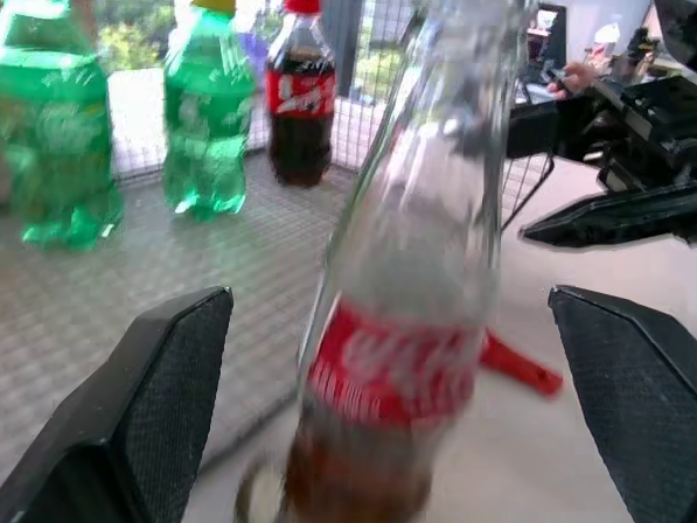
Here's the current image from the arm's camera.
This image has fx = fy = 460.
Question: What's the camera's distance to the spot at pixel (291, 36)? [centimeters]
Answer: That's 37.2 cm.

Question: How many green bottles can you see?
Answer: I can see two green bottles.

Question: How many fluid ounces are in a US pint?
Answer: 16 fluid ounces

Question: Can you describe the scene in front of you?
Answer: A mostly empty glass bottle with a red label stands close to me, between the two dark jaws of my gripper. Behind it, two green bottles and a dark cola bottle with a red cap sit on a wire mesh surface. To the right there is a pale tabletop with a red object on it and some black robotic-looking equipment.

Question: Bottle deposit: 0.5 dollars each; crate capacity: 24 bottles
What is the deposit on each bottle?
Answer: 0.5 dollars

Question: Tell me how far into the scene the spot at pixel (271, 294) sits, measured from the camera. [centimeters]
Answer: Its depth is about 28.1 cm.

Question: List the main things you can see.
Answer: Glass bottle, green bottles, cola bottle, wire mesh, red object, black equipment, gripper jaws

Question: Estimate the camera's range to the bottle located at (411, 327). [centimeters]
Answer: 11.7 cm, roughly.

